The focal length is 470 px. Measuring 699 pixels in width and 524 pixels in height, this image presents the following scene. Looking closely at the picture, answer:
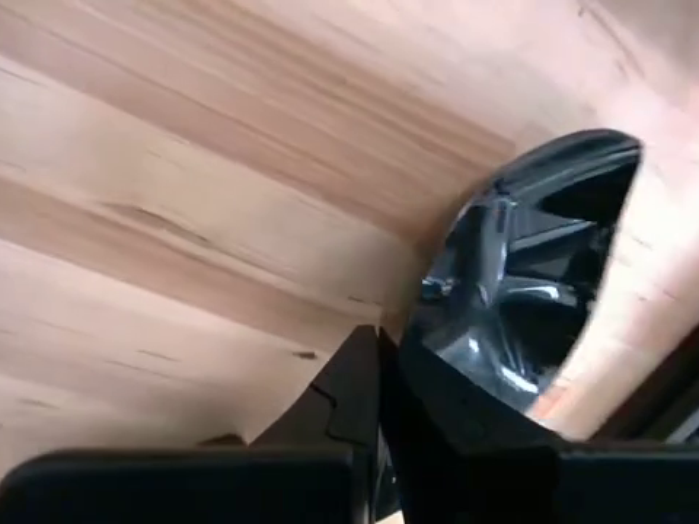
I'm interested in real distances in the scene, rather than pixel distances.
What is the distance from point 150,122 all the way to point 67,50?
0.02 meters

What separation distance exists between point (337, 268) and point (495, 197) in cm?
4.7

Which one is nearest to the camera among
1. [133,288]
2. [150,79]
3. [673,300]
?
[150,79]

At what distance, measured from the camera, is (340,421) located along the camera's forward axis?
0.208ft

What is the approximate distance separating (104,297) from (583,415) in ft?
0.56

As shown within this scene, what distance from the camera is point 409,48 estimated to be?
11.1 centimetres

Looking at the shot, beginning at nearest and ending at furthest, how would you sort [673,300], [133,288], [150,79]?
[150,79], [133,288], [673,300]

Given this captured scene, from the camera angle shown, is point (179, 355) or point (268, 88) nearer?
point (268, 88)

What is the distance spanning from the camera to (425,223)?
0.13 metres

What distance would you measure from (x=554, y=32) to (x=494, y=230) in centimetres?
5.0

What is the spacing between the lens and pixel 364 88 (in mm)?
113

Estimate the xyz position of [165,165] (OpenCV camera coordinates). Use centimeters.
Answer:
(-4.5, -2.4, 11.4)

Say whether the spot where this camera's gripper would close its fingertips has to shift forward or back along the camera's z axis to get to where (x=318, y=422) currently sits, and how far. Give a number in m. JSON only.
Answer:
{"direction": "back", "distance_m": 0.046}

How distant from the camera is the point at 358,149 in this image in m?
0.12

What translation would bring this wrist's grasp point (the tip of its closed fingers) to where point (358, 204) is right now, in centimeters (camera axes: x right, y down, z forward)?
(-0.5, -3.4, 1.8)

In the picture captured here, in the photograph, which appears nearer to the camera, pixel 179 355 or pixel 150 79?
pixel 150 79

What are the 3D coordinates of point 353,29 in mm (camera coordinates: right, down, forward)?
(1, -53, 107)

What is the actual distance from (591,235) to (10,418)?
0.18 metres

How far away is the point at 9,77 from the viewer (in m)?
0.10

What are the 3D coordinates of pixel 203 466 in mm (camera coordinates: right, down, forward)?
(-11, 15, 35)

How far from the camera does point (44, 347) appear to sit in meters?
0.13

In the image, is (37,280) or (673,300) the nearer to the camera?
(37,280)

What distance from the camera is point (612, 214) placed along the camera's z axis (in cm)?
13.5

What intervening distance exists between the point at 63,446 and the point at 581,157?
0.18 meters

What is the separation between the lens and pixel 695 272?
0.509ft

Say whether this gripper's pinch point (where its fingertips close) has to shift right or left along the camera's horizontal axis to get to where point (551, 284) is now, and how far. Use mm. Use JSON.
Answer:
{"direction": "right", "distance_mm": 51}

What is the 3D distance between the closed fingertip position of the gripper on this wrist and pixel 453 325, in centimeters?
3.0
